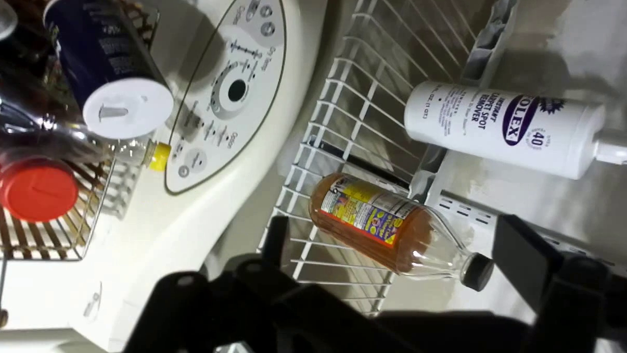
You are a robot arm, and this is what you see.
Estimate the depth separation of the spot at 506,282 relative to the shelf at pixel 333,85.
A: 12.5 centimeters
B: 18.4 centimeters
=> A
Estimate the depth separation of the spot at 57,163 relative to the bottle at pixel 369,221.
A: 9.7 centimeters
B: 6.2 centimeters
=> B
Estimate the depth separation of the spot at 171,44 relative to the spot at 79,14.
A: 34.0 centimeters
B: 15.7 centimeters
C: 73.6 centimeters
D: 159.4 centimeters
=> B
